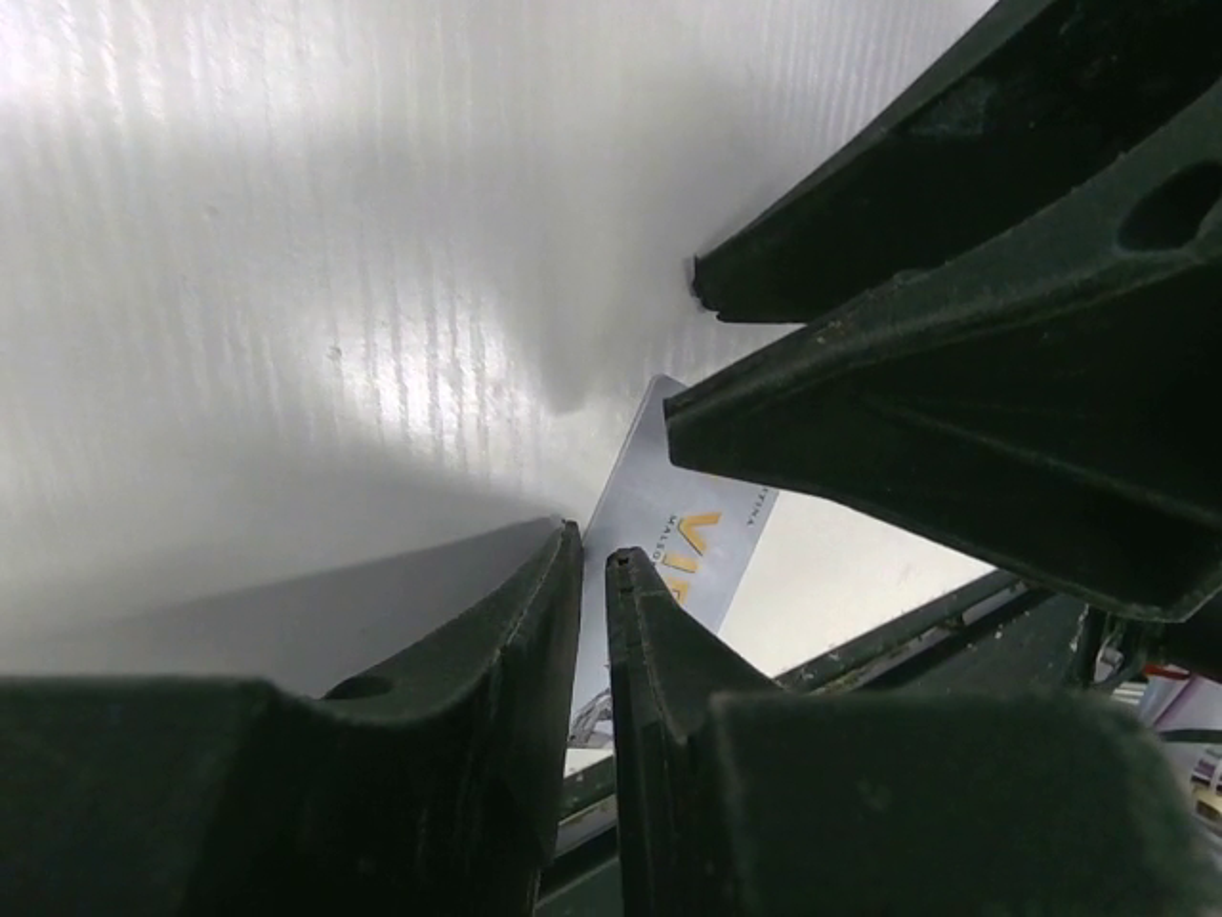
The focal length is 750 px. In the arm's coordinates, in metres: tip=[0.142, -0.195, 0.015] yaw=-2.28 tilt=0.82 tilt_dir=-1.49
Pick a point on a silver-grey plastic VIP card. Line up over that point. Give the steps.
Silver-grey plastic VIP card: pixel (697, 524)
Going straight down, the gripper lands at: (584, 561)
Offset right in the image ≈ 0.035 m
Offset up in the image ≈ -0.003 m
Image right, in the arm's axes = (cos(yaw), sin(yaw)) = (cos(-2.28), sin(-2.28)) = (-0.651, -0.759)
Image up, in the arm's axes = (-sin(yaw), cos(yaw)) = (0.759, -0.651)
Move = offset right · image right + offset up · image up = 0.035 · (-0.651, -0.759) + (-0.003) · (0.759, -0.651) = (-0.025, -0.025) m
Target = tip + move = (0.142, -0.195) + (-0.025, -0.025) = (0.117, -0.220) m
Distance to move = √((-0.025)² + (-0.025)²) = 0.035 m
Lined up to begin with (within 0.02 m)? 0.035 ≥ 0.02, so no
